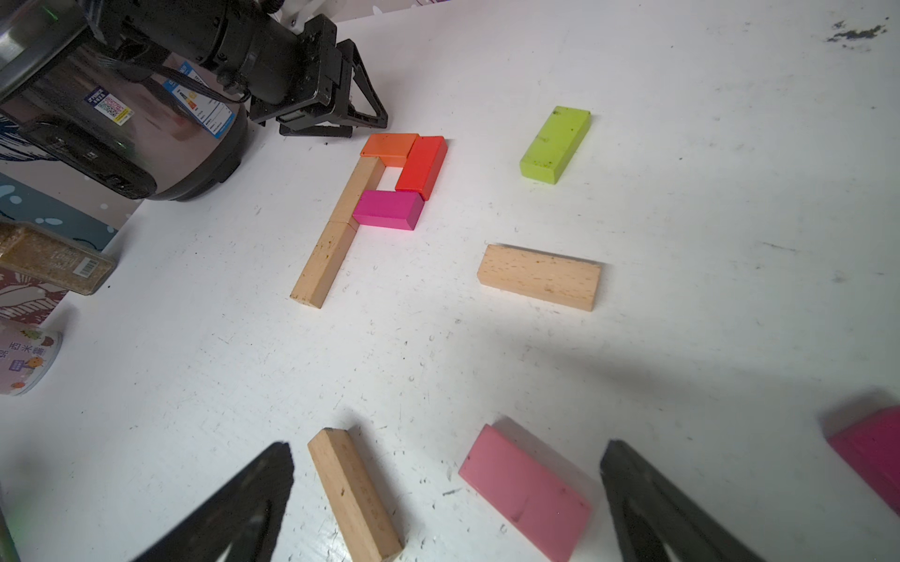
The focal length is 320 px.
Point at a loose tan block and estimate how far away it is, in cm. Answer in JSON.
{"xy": [352, 491], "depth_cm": 17.5}
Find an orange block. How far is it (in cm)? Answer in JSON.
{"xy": [389, 146], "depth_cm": 31.5}
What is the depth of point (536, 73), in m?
0.313
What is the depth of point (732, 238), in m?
0.189
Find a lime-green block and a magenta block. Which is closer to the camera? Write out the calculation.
Lime-green block: at (556, 144), depth: about 24.5 cm
Magenta block: at (387, 209), depth: about 27.7 cm
Depths: 24.5 < 27.7
Closer to the camera: lime-green block
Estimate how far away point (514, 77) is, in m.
0.321
